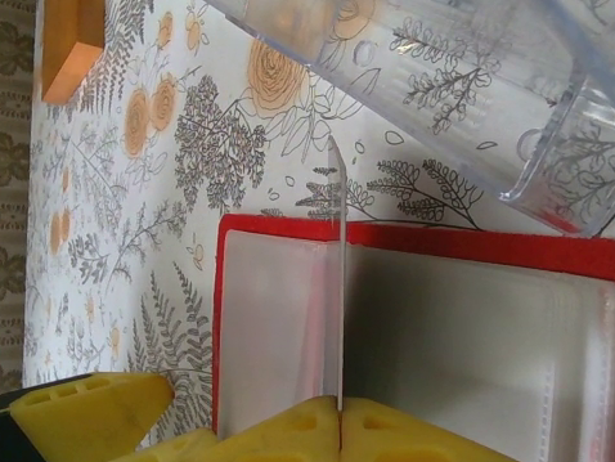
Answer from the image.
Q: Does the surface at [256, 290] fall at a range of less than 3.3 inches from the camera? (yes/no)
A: No.
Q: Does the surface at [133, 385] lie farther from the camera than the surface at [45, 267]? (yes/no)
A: No.
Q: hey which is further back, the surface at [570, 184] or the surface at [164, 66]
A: surface at [164, 66]
